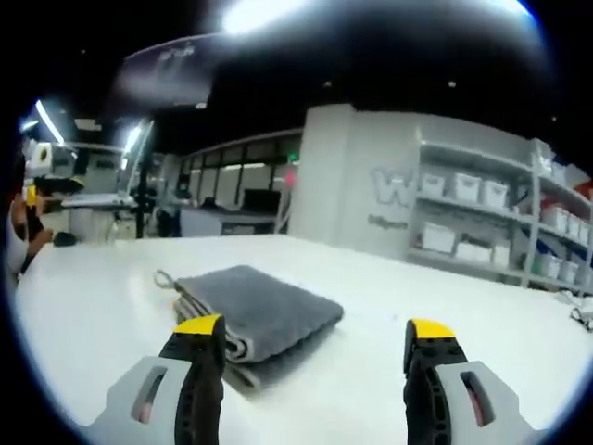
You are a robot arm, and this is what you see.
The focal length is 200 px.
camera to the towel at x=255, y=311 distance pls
Somewhere near 0.195 meters.
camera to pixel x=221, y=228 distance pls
Somewhere near 2.043 meters.
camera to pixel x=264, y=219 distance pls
Somewhere near 2.714 meters.
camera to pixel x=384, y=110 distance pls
Somewhere near 2.397 meters.
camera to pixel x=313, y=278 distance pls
Somewhere near 0.468 meters.
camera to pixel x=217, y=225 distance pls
Somewhere near 2.016 meters.
